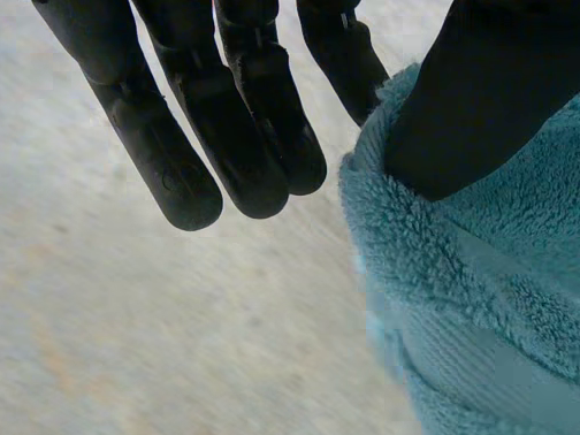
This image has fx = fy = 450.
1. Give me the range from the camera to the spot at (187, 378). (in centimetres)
41.0 centimetres
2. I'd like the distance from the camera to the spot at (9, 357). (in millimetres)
404 millimetres
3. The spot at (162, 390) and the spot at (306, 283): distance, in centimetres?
16.1 centimetres
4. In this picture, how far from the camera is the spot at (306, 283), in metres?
0.436 metres
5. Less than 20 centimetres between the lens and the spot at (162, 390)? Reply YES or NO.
NO
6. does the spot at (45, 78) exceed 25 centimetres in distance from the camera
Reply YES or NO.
YES
